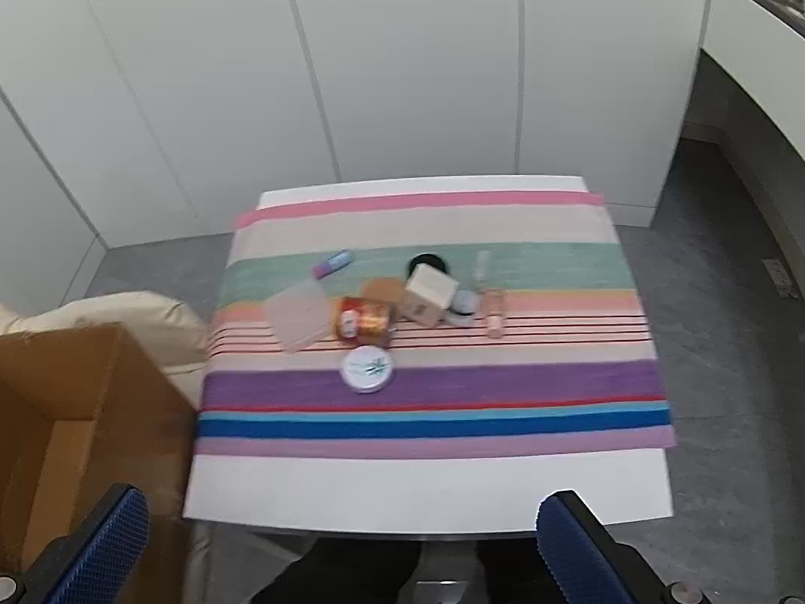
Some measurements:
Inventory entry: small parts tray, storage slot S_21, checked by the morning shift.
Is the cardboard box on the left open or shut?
Open
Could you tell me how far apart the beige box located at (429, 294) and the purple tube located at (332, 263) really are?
6.4 inches.
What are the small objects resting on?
They are resting on a multicoloured striped cloth spread over a white table.
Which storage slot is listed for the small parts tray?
The small parts tray is listed in storage slot S_21.
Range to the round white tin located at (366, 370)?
21.1 inches.
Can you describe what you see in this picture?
A group of small items, including a white cube-shaped box, a round white lid-like object and a shiny orange-red container, sits on a table with a multicoloured striped cloth, with a cardboard box to the left and two gripper fingers at the bottom.
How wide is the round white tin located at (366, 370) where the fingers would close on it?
2.4 inches.
